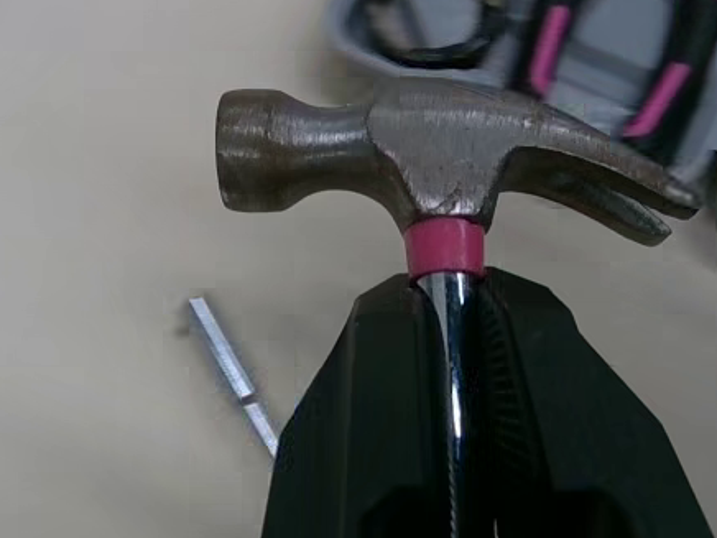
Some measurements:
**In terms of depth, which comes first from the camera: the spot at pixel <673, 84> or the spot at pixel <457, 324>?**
spot at pixel <457, 324>

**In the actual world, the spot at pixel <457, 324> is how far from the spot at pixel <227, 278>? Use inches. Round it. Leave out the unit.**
5

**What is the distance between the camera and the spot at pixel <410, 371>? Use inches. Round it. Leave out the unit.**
3

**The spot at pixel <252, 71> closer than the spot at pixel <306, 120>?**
No

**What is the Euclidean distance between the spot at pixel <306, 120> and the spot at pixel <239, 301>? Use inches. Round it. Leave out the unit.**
4

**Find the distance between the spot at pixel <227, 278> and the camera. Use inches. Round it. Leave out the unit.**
8

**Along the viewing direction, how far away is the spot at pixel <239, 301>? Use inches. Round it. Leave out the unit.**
8

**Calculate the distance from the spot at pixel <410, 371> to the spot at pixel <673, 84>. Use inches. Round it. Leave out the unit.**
6

